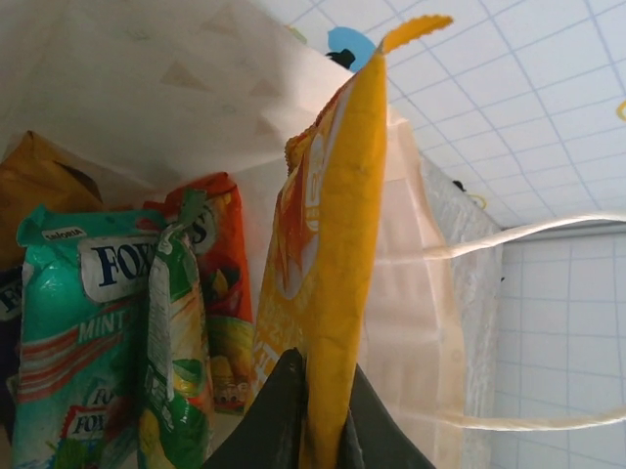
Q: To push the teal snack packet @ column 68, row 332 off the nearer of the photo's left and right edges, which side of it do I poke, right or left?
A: Right.
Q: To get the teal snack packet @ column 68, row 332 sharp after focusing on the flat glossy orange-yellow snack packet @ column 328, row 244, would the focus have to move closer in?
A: No.
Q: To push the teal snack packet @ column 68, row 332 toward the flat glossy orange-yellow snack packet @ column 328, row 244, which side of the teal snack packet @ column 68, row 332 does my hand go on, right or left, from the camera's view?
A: Left.
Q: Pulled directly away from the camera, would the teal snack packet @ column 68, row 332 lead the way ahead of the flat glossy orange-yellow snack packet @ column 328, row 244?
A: Yes.
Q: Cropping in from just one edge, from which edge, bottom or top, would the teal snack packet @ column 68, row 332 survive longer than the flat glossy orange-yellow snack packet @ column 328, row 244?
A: Top.
